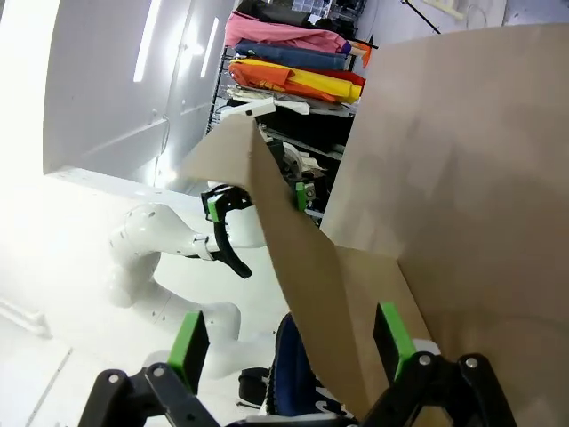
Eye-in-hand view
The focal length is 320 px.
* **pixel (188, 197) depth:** 2.11 m
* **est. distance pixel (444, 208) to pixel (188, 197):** 1.98 m
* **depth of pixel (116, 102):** 2.57 m
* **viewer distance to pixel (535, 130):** 0.18 m
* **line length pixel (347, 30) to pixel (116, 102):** 5.06 m
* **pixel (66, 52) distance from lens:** 1.58 m
